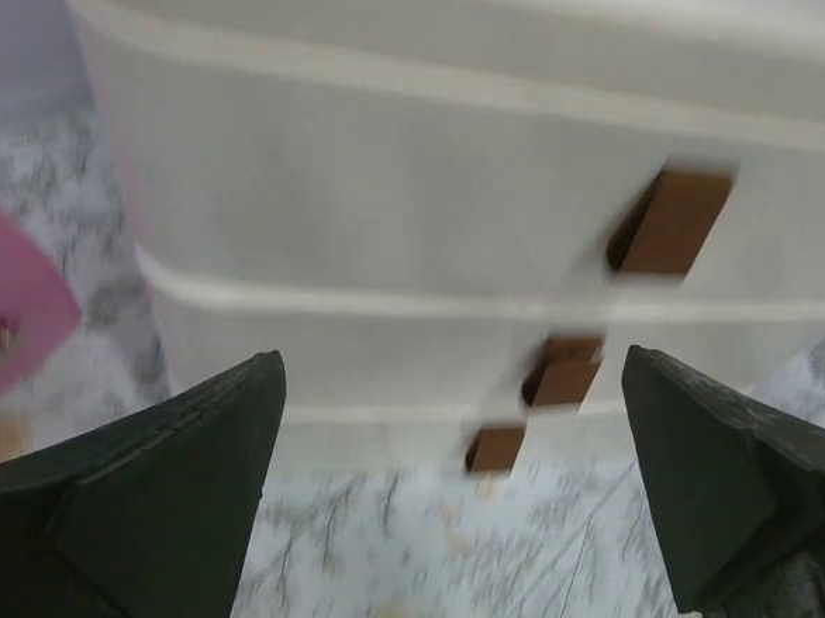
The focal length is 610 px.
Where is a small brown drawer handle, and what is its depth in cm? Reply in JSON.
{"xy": [655, 244], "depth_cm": 15.3}
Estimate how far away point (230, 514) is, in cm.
11.5
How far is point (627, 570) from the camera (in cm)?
30.6
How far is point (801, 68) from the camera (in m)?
0.124
